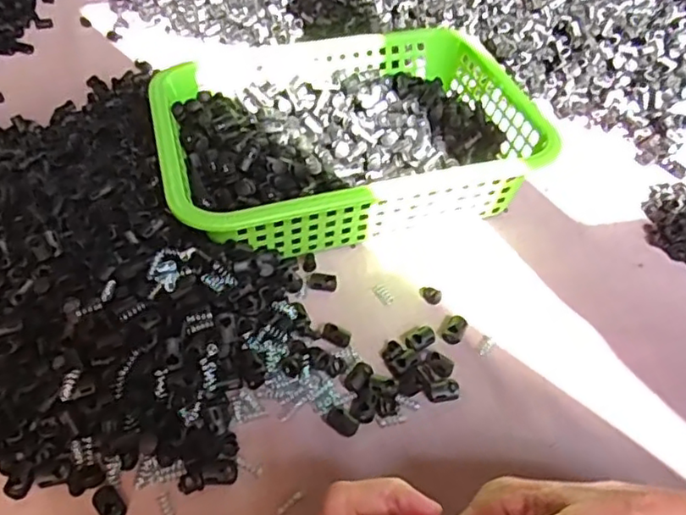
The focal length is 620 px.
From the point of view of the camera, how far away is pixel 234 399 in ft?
1.31

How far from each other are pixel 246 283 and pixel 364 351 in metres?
0.10

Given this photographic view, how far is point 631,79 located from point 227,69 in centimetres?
44.6

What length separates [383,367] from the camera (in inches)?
16.55

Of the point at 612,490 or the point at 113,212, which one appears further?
the point at 113,212

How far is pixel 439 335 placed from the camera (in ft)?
1.44

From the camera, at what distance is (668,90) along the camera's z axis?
64.1 centimetres

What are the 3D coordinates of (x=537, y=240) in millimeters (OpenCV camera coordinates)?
(161, -14, 510)

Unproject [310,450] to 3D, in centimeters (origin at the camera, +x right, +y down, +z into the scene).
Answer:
(-2.0, 11.8, 37.9)

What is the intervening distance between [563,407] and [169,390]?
252mm

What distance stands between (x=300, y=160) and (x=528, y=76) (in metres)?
0.33

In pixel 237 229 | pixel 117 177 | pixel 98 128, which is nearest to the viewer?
pixel 237 229

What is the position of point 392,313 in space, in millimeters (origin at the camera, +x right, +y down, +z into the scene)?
(37, 42, 457)

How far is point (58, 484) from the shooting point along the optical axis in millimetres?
361

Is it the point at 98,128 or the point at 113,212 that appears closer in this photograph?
the point at 113,212

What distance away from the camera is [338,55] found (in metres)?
0.58

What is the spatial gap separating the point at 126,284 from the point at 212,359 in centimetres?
7.7

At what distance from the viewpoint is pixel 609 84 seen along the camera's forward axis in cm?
66.0

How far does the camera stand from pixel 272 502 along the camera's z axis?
356 millimetres

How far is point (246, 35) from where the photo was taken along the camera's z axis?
73.5cm

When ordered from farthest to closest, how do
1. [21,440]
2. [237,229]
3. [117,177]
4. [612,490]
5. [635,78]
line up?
[635,78] → [117,177] → [237,229] → [21,440] → [612,490]

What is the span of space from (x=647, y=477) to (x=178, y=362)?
29.6 cm

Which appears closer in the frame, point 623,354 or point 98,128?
point 623,354
